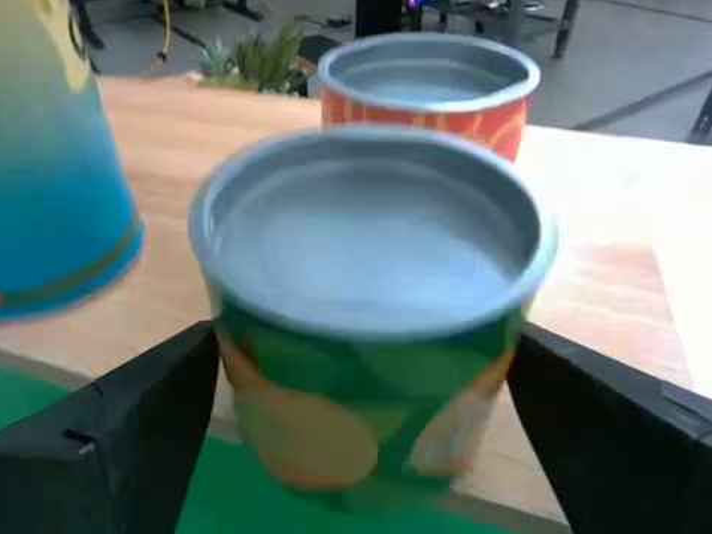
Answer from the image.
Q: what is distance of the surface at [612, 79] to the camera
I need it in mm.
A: 3007 millimeters
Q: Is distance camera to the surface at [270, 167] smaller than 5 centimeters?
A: no
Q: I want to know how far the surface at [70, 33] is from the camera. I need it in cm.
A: 12.4 centimeters
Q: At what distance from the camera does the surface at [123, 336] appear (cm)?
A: 14.9 centimeters
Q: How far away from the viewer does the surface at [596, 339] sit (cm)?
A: 14.9 centimeters
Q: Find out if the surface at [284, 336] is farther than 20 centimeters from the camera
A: no
